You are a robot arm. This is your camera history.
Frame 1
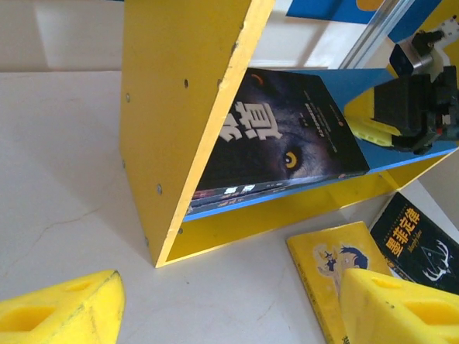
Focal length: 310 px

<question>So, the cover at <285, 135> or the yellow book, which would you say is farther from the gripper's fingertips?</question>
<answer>The yellow book.</answer>
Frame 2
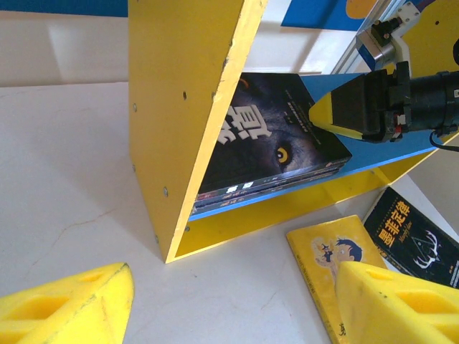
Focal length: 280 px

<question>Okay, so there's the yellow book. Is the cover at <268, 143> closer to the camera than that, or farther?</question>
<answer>Closer.</answer>
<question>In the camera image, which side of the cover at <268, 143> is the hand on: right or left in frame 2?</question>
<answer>Left.</answer>
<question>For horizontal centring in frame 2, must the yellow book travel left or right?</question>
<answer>Left.</answer>
